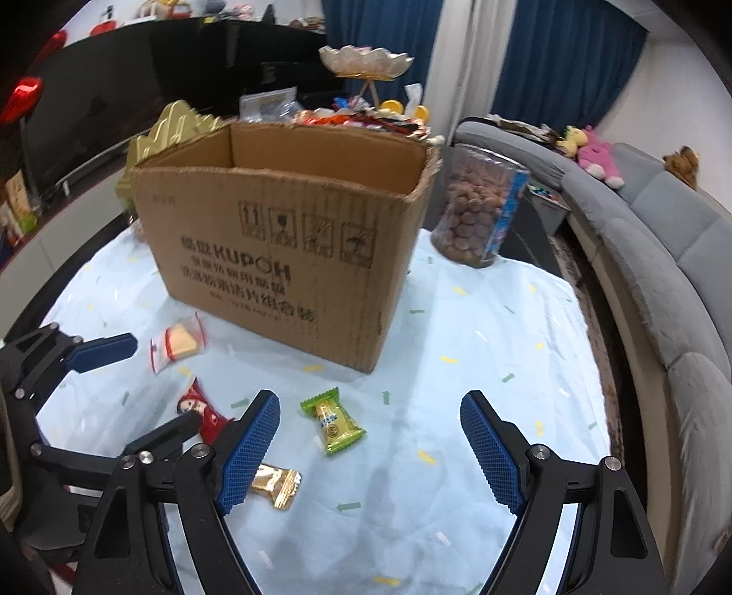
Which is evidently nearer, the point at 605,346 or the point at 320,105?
the point at 605,346

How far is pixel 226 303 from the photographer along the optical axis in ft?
0.710

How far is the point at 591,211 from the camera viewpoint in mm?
952

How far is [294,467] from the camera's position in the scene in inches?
6.66

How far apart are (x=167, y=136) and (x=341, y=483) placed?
0.451 m

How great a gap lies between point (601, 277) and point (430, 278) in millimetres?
1062

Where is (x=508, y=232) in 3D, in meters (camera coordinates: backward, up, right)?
(-0.448, 0.148, 0.249)

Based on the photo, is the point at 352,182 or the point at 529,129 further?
the point at 529,129

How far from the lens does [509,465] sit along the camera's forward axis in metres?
0.069

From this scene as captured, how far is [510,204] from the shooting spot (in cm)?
28.5

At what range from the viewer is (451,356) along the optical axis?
24.8cm

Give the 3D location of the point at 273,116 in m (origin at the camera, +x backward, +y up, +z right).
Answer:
(-0.472, 0.426, -0.208)

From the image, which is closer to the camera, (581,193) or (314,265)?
(314,265)

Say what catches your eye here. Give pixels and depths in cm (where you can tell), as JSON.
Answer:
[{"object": "green packet", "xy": [333, 422], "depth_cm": 18.4}, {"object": "gold packet", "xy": [274, 482], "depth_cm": 15.5}, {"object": "grey sofa", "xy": [664, 274]}, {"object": "black cabinet", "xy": [161, 91]}]

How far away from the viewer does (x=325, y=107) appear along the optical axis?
1.780 meters

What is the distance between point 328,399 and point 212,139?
0.286 metres

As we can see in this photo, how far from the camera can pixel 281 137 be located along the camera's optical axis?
9.40 inches

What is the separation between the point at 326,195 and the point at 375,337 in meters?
0.098
